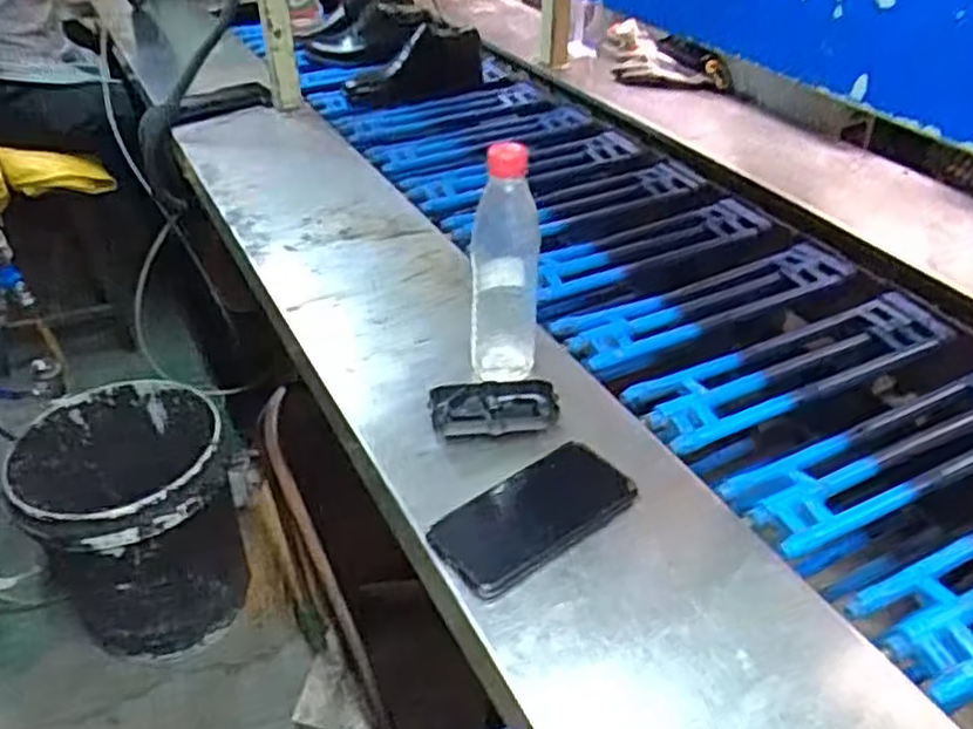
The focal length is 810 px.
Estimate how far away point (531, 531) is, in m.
0.623
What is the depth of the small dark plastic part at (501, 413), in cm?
71.1
